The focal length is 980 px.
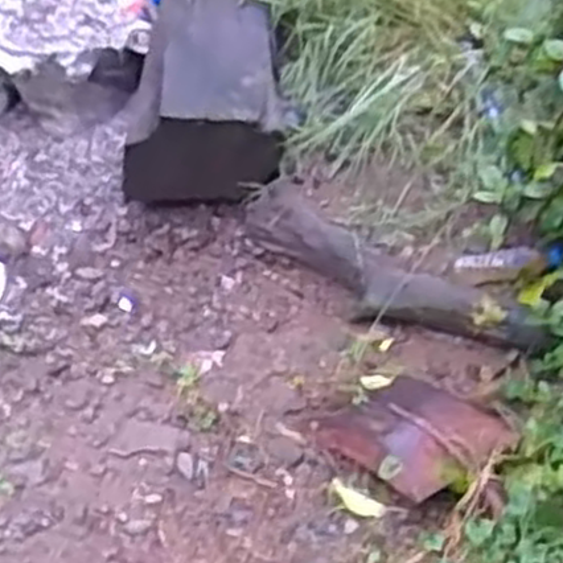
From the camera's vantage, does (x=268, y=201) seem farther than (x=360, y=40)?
No

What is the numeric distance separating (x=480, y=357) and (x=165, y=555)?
2.101 ft

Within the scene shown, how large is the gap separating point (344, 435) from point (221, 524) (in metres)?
0.231

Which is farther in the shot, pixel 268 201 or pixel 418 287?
pixel 268 201

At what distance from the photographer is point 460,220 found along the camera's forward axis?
69.11 inches

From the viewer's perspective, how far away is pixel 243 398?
165.3 cm

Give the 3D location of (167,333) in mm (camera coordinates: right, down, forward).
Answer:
(-205, 94, 1764)

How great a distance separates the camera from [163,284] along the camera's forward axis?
188.5 centimetres

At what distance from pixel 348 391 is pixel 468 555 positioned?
37.3cm

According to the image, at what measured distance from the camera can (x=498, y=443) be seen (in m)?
1.454

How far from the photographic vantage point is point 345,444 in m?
1.489

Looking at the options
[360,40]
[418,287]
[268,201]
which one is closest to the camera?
[418,287]

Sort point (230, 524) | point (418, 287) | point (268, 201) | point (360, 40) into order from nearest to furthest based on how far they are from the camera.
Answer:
point (230, 524), point (418, 287), point (268, 201), point (360, 40)

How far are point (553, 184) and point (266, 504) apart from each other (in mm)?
668

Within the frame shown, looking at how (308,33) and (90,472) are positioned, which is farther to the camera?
(308,33)

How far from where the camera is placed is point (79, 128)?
2280 mm

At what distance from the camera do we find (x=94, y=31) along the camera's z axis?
217.9 cm

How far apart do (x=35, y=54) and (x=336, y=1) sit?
66.4cm

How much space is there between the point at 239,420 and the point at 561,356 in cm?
51.7

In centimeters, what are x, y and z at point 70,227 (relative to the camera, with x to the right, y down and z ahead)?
(-42.9, -10.8, 201.8)

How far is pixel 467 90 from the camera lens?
2.046 metres

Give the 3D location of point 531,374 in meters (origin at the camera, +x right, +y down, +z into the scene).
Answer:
(0.404, 0.150, 1.579)

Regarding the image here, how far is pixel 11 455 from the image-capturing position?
1570mm
